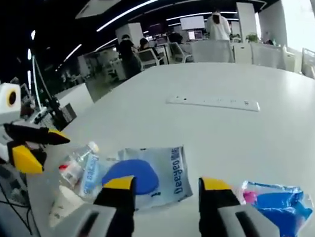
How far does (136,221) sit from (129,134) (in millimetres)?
220

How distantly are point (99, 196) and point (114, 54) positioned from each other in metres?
5.930

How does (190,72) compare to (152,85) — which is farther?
(190,72)

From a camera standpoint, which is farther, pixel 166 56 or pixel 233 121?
pixel 166 56

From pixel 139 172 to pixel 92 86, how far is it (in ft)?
16.686

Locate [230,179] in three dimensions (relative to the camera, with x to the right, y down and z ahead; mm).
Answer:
(116, 97, 159)

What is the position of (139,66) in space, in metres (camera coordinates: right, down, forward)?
(-0.490, -1.397, 3.131)

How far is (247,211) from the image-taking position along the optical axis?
0.037m

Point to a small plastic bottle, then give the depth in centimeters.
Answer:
[80,166], 22.4 centimeters

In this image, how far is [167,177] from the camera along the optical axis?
0.188 m

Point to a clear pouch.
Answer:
(170,179)

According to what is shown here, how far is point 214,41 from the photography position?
3.418 feet

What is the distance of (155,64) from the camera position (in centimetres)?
262.4

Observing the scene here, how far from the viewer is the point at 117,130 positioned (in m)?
0.357

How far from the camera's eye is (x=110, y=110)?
0.497m

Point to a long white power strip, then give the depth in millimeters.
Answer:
(213, 102), 349 millimeters

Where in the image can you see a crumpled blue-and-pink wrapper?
[280, 206]

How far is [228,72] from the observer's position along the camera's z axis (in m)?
0.545

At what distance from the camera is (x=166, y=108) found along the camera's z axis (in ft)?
1.275

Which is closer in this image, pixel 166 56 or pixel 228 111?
pixel 228 111

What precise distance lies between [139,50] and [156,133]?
2.845m

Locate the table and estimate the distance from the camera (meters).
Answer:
(255, 134), 0.212 meters
